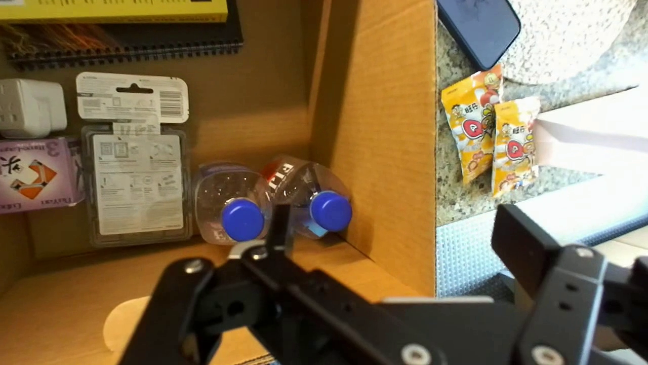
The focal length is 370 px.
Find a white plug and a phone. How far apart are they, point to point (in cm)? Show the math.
White plug: pixel (30, 107), depth ≈ 31.6 cm
Phone: pixel (481, 30), depth ≈ 38.7 cm
Offset in the image plane ≈ 42.3 cm
Depth offset = 38.7 - 31.6 = 7.1 cm
Distance = √(offset in the image plane² + depth offset²) = √(42.3² + 7.1²) = 42.9 cm
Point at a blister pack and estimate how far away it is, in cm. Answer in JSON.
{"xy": [139, 178], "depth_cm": 38.7}
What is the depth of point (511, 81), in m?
0.426
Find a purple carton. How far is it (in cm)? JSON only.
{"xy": [38, 174], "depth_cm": 32.1}
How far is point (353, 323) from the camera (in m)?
0.079
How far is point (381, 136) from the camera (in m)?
0.297
